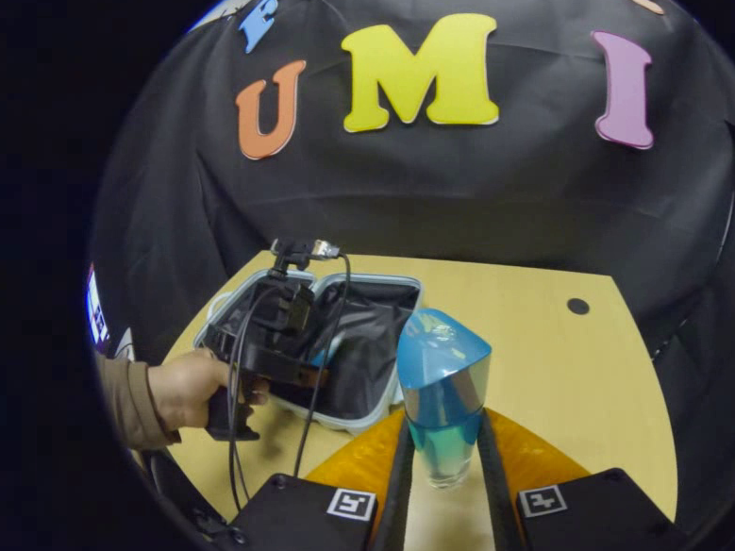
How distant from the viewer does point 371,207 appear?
0.717 meters

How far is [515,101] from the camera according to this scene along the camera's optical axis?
0.425m

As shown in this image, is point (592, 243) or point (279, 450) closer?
point (279, 450)

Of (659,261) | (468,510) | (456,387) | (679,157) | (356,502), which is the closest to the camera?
(356,502)

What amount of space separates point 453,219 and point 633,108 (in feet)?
1.615

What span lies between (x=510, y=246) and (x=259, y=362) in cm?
57.4

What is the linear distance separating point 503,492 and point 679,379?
102.8 centimetres

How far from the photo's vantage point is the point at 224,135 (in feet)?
2.770

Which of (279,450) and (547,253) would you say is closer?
(279,450)

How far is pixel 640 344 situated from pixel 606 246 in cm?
28.1

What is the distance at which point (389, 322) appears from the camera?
535 mm

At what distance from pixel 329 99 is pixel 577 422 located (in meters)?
0.889

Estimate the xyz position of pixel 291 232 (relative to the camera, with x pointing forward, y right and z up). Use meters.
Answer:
(0.929, -0.251, 0.154)

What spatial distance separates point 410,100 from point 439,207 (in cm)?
28.3

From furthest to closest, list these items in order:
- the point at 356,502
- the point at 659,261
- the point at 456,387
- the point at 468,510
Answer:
the point at 659,261, the point at 468,510, the point at 456,387, the point at 356,502

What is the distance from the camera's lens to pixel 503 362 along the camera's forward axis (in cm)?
40.2

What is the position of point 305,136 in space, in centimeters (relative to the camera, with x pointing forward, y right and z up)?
(71.1, -19.1, 41.6)

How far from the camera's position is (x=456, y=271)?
2.091ft

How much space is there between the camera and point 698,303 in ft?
1.444

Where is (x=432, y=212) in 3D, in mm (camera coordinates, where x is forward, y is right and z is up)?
(647, 142, 162)

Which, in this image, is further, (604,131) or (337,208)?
(337,208)

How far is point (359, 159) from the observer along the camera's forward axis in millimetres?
666

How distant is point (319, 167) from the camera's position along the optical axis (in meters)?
0.742
